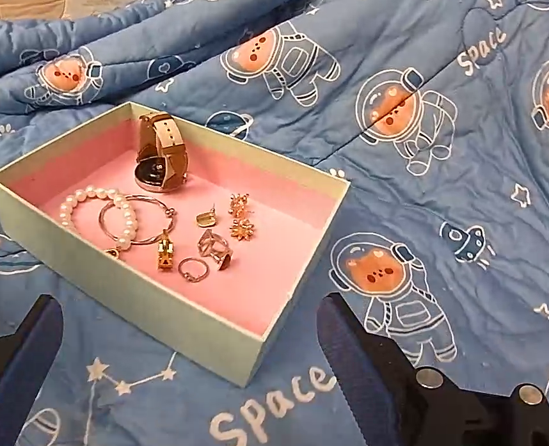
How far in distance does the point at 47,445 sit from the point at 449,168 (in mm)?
378

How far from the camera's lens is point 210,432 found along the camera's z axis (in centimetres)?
17.3

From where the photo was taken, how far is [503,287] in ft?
0.96

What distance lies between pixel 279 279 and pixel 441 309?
12.1 cm

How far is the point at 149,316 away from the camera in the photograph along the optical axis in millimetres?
192

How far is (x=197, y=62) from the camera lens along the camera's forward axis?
15.27 inches

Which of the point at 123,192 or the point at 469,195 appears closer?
the point at 123,192

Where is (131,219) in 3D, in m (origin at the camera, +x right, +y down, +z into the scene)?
(-0.100, -0.002, 0.265)

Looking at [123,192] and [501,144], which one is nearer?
[123,192]

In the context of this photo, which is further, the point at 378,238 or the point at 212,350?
the point at 378,238

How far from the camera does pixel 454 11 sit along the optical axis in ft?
1.02

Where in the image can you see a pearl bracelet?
[93,214]

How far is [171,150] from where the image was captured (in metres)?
0.27

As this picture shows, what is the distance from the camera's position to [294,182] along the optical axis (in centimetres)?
29.1

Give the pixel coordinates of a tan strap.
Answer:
(161, 159)

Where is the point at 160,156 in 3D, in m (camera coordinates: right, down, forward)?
(-0.096, -0.057, 0.321)

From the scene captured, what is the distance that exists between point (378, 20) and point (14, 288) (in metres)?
0.36

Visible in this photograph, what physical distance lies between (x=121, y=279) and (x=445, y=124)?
1.028 feet

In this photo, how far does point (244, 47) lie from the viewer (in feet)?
1.17
